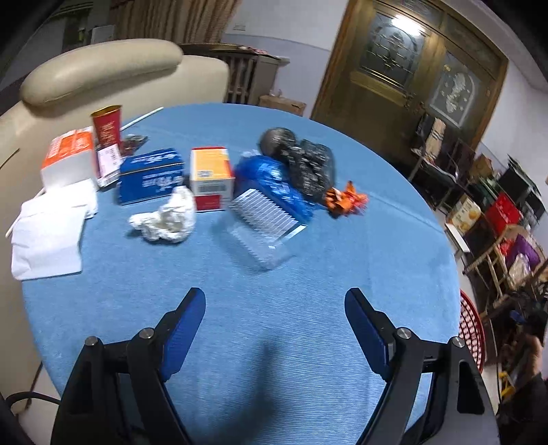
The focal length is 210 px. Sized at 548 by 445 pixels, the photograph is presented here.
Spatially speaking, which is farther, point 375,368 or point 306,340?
point 306,340

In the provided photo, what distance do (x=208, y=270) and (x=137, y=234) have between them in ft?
0.318

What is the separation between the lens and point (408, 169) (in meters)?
2.259

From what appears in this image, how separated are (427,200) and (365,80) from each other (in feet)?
5.321

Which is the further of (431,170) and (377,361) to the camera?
(431,170)

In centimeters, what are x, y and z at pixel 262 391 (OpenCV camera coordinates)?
(-0.7, 12.0, 13.1)

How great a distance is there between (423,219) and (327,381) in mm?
400

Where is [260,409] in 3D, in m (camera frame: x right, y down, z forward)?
(-0.009, 0.132, 0.120)

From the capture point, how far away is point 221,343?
0.152 meters

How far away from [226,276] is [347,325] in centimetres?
12.8

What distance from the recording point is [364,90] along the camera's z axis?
6.128 ft

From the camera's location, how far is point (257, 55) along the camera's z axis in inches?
54.97

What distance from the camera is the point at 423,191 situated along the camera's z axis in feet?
7.156

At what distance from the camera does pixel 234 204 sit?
0.204 metres

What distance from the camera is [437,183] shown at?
203.8cm

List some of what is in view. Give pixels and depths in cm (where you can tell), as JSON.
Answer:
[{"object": "clear plastic tray", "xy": [264, 226]}, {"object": "blue wrapper", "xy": [270, 178], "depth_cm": 22.7}, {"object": "round worktop", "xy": [240, 325], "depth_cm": 16.7}, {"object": "black bag", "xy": [308, 164], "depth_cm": 25.9}, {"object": "crumpled white tissue", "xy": [167, 217], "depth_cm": 18.6}, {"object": "white paper bag", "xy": [48, 236]}]

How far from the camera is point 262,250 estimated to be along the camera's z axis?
0.228 metres

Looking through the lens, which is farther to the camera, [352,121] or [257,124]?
[352,121]
